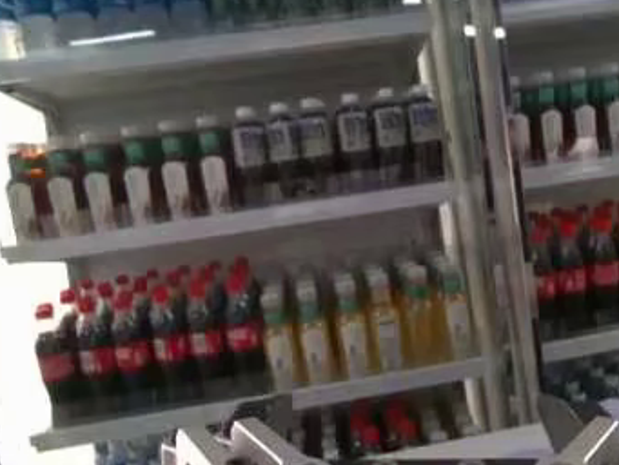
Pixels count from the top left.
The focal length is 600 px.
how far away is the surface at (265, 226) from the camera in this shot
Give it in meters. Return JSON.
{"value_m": 1.175}
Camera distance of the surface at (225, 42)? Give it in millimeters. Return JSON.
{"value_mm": 1170}
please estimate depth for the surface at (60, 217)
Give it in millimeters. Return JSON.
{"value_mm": 1211}
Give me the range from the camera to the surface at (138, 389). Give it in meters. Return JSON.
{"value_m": 1.197}
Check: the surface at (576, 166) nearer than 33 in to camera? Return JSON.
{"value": false}
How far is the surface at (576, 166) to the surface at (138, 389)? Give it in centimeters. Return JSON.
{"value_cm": 98.5}
